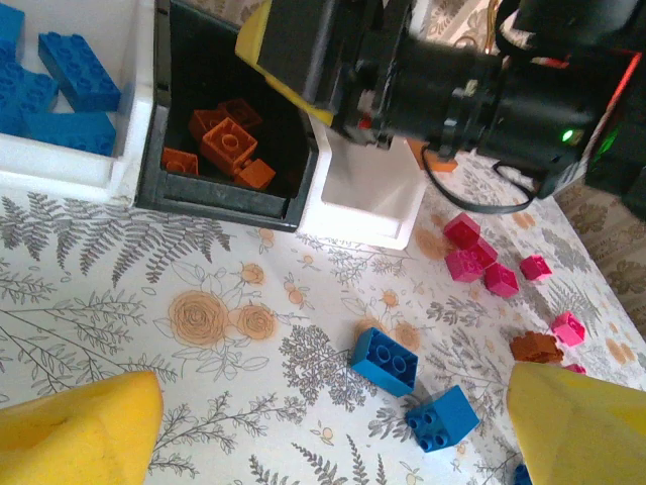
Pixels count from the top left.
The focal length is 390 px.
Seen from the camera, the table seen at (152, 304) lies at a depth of 9.8 in.
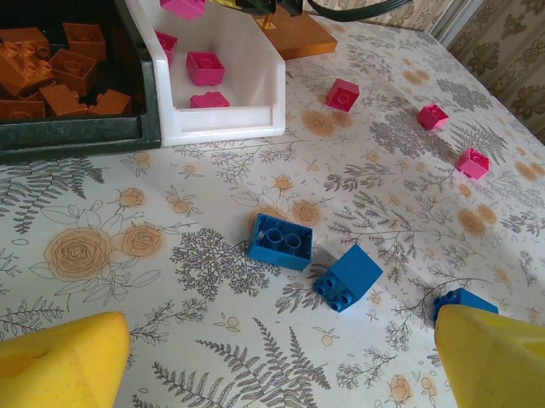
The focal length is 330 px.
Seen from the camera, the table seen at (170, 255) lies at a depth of 9.7 in.
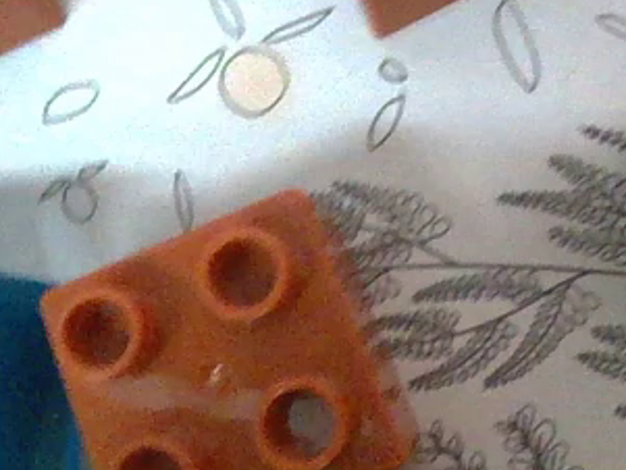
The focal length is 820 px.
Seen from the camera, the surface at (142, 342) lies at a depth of 3.3 in.
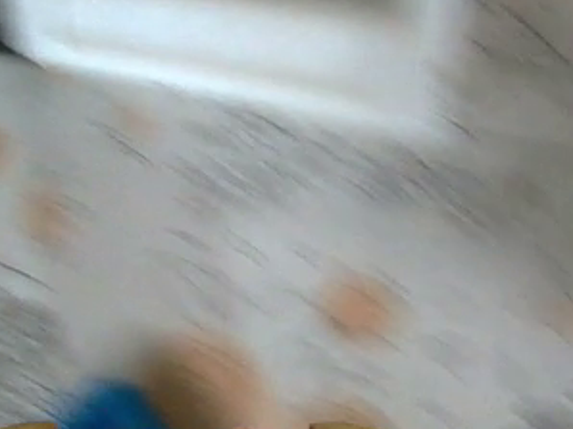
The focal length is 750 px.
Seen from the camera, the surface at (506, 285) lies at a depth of 7.6 in.
